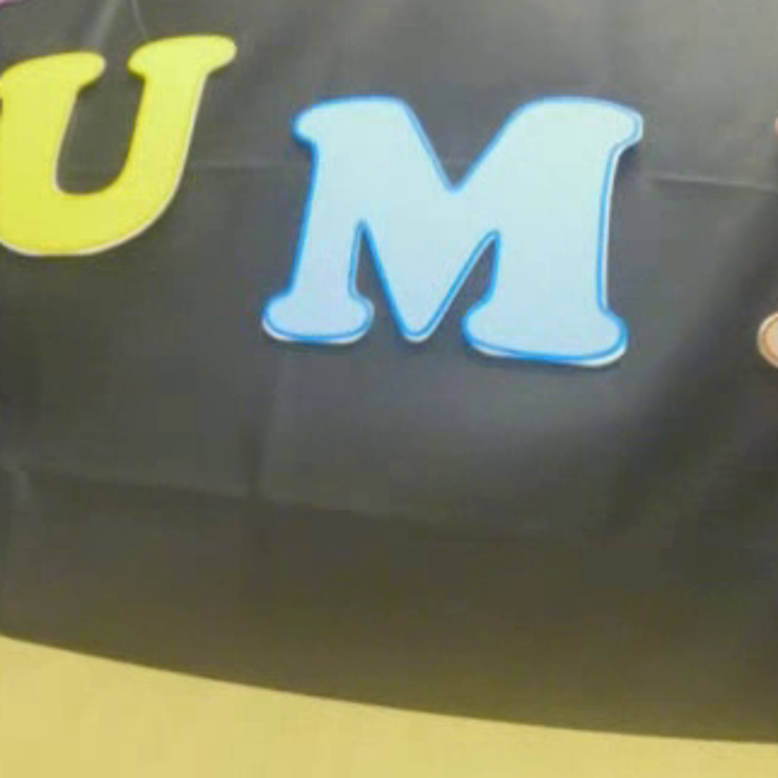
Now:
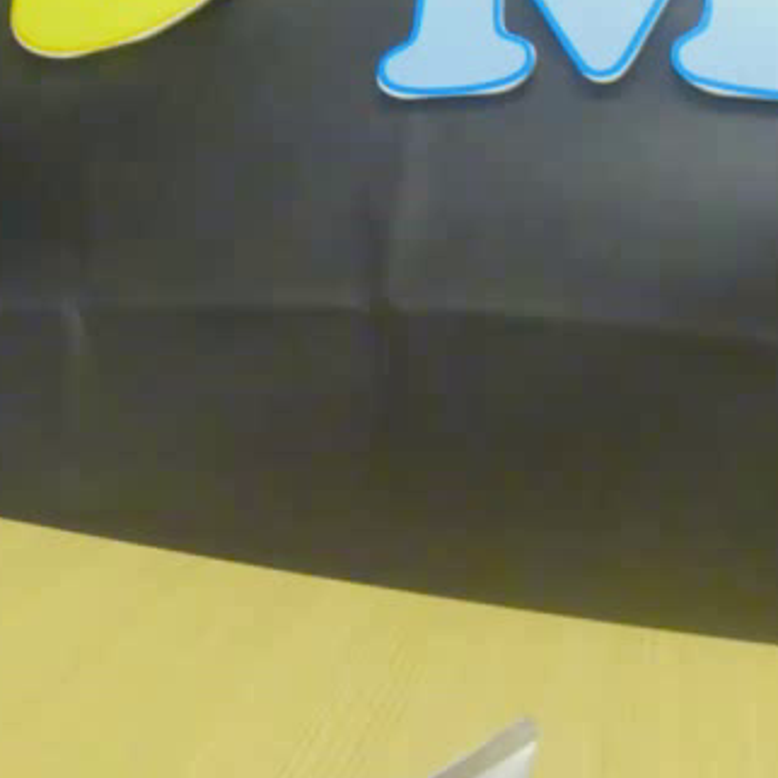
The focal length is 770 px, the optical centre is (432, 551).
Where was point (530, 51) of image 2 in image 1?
[369, 311]
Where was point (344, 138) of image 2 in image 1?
[235, 362]
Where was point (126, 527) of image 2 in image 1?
[53, 637]
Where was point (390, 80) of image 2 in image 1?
[271, 323]
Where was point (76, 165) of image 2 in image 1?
[28, 351]
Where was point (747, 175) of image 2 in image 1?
[504, 414]
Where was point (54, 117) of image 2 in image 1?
[11, 300]
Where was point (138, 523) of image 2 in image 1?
[63, 634]
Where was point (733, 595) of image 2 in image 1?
[488, 693]
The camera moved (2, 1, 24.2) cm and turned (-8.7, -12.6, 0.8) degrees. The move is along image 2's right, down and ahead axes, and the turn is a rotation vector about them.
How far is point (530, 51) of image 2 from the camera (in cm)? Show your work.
Match in image 1: (369, 311)
Lens distortion: too large to triangulate
Depth by eye ≈ 38.4 cm
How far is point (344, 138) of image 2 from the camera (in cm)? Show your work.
Match in image 1: (235, 362)
Lens distortion: too large to triangulate
Depth by eye ≈ 44.5 cm
